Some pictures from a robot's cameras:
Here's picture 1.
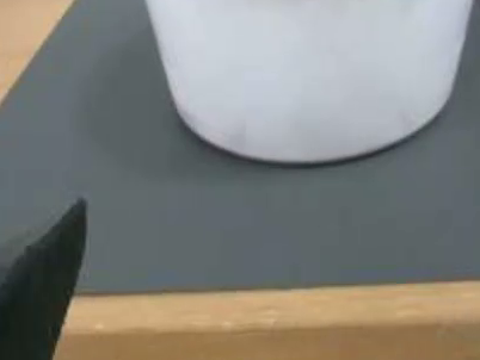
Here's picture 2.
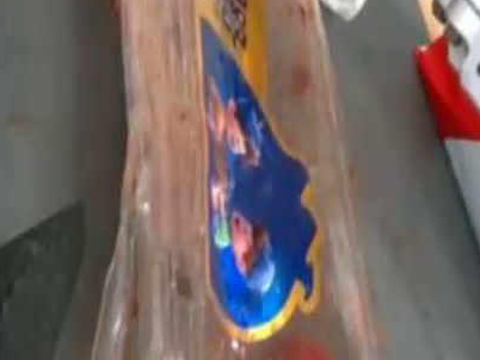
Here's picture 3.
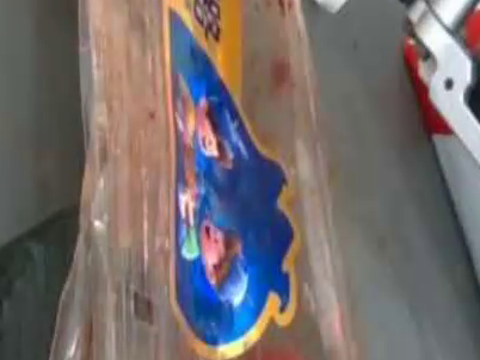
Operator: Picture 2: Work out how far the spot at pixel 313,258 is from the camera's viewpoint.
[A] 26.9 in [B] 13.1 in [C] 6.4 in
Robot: C
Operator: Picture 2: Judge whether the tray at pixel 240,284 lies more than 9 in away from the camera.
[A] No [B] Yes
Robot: A
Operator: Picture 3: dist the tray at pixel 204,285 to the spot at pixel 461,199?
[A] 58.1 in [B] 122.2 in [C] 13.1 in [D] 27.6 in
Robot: C
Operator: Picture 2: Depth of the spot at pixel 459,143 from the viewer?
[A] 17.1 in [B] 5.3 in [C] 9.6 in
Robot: A
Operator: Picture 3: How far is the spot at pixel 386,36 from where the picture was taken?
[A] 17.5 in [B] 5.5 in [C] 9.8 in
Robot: A
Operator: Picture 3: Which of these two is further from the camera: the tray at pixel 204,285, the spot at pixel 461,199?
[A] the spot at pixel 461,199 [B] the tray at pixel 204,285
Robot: A
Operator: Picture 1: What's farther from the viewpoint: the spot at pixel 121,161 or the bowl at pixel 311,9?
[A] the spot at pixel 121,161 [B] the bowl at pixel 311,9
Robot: A
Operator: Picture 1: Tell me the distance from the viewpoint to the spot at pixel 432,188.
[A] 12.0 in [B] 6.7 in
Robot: A
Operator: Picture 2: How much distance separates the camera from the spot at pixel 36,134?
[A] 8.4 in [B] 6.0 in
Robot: B
